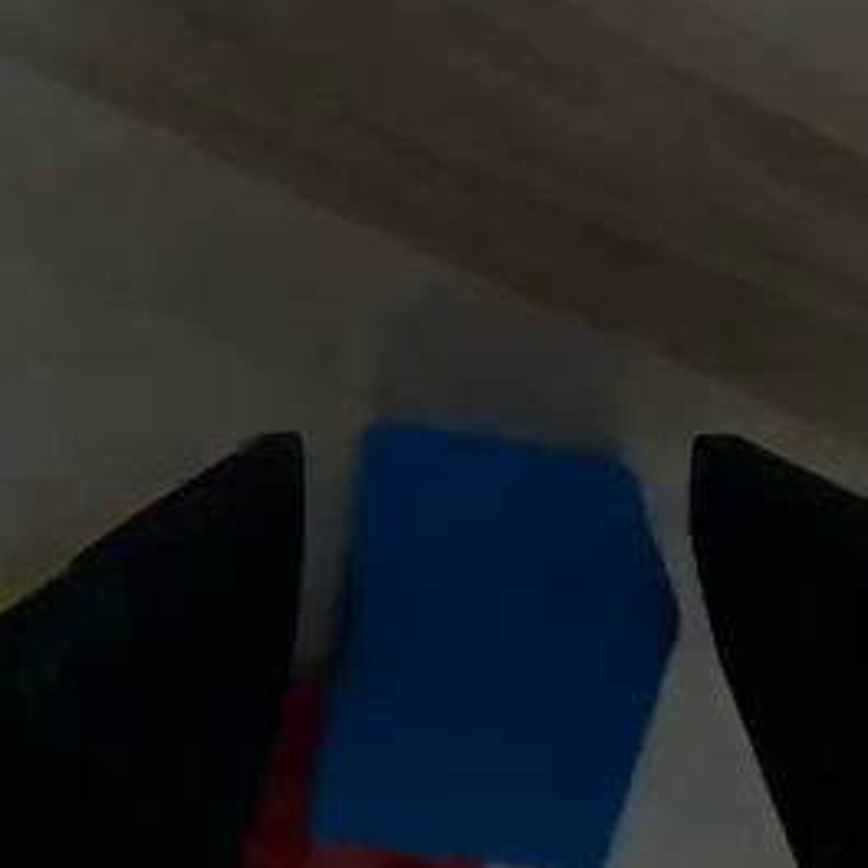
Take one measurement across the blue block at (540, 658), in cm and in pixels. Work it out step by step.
Physical span ≈ 2.9 cm
Opposite edges: (341, 631), (657, 674)
Span in pixels = √((657 − 341)² + (674 − 631)²) = 319 px
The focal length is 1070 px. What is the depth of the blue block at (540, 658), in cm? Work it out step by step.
Depth = focal length × physical span ÷ span in pixels = 1070 × 2.9 ÷ 319 = 9.7 cm
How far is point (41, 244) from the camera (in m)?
0.111
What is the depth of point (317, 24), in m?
0.103
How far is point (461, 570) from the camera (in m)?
0.096
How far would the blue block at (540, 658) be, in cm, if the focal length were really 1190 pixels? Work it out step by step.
Depth = focal length × physical span ÷ span in pixels = 1190 × 2.9 ÷ 319 = 10.8 cm
